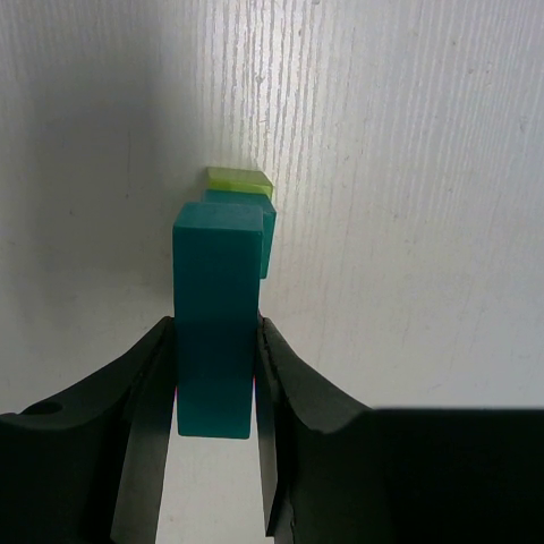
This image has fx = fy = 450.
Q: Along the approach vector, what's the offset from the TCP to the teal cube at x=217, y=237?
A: 0.005 m
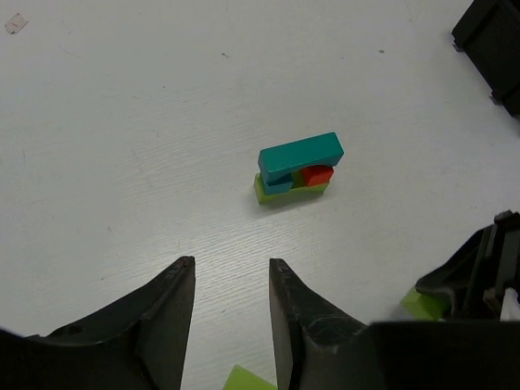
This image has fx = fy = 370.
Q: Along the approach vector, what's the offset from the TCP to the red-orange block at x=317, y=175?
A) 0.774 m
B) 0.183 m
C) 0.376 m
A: B
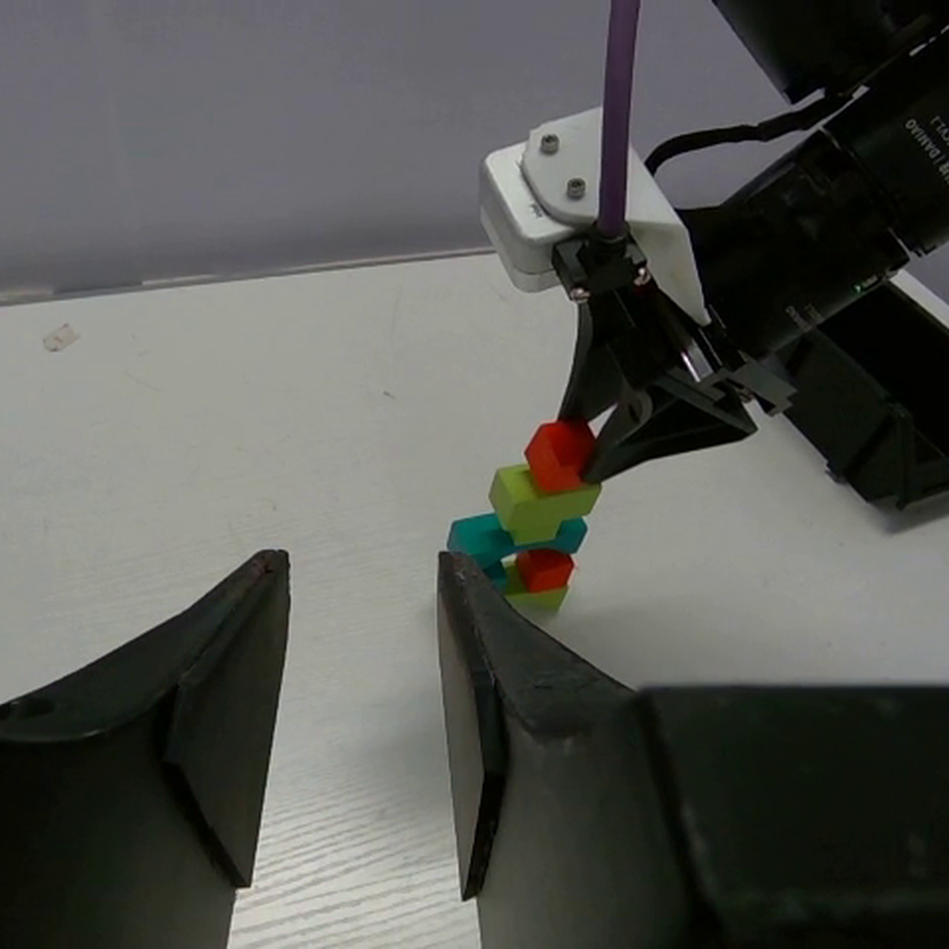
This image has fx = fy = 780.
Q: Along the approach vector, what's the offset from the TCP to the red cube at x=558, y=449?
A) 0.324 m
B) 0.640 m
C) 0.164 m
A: C
